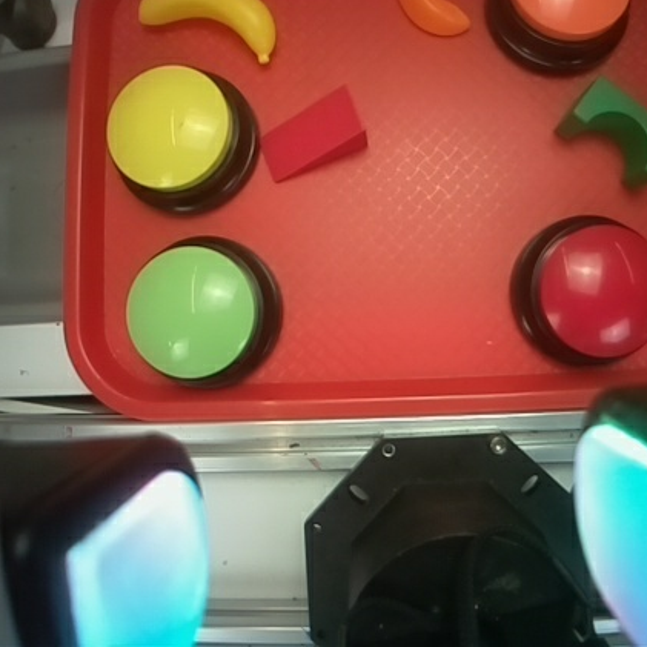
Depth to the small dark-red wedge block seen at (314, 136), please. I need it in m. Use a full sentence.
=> The camera sees the small dark-red wedge block seen at (314, 136) at a depth of 0.296 m.
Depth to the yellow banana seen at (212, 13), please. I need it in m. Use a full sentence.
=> The camera sees the yellow banana seen at (212, 13) at a depth of 0.301 m.
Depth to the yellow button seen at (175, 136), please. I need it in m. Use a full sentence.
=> The camera sees the yellow button seen at (175, 136) at a depth of 0.273 m.
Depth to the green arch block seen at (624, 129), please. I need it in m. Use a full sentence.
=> The camera sees the green arch block seen at (624, 129) at a depth of 0.296 m.
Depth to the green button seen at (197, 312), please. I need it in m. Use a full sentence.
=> The camera sees the green button seen at (197, 312) at a depth of 0.267 m.
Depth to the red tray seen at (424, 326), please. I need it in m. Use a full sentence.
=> The camera sees the red tray seen at (424, 326) at a depth of 0.302 m.
